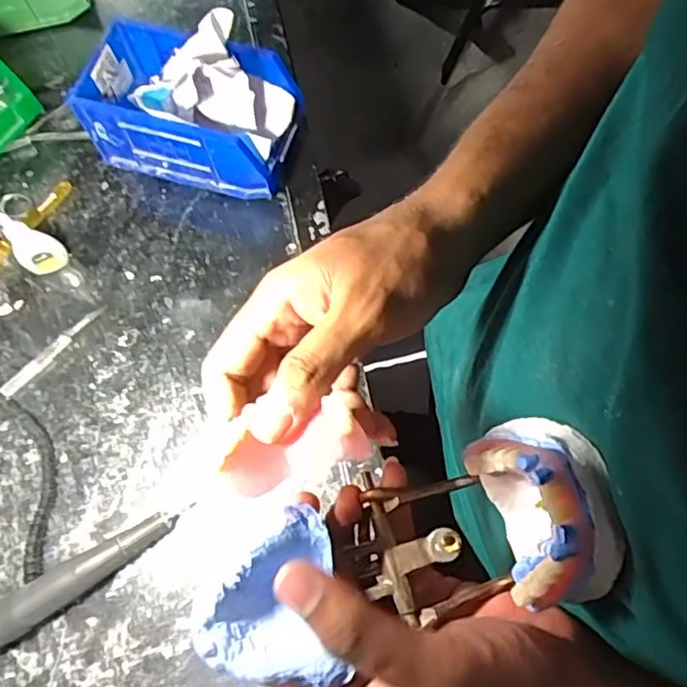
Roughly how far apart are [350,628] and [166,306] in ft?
1.281

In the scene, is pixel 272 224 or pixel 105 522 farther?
pixel 272 224

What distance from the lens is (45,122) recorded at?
0.598 metres

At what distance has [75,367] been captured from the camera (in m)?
0.530

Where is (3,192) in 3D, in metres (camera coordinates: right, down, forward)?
(-0.311, -0.139, 0.582)

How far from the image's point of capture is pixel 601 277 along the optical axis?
0.223m

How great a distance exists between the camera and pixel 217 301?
0.546m

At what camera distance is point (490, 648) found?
8.46 inches

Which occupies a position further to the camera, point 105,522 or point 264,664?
point 105,522

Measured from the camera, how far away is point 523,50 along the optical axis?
157.2 centimetres

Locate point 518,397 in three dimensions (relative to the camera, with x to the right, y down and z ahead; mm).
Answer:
(73, 22, 260)

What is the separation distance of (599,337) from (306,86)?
1.595 m

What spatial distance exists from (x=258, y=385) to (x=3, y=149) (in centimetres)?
45.4

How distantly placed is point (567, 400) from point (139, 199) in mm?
467

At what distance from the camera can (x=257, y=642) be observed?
241 mm

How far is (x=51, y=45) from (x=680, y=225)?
2.250 ft

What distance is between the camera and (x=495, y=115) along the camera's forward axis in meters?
0.294

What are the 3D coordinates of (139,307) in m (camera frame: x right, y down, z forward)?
(-0.175, -0.032, 0.546)

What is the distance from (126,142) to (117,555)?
34.2cm

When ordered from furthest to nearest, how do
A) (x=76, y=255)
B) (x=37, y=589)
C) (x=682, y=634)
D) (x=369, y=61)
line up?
(x=369, y=61), (x=76, y=255), (x=37, y=589), (x=682, y=634)

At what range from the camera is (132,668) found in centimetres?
45.8

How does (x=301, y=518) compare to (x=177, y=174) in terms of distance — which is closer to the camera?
(x=301, y=518)

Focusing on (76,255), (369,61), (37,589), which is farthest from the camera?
(369,61)
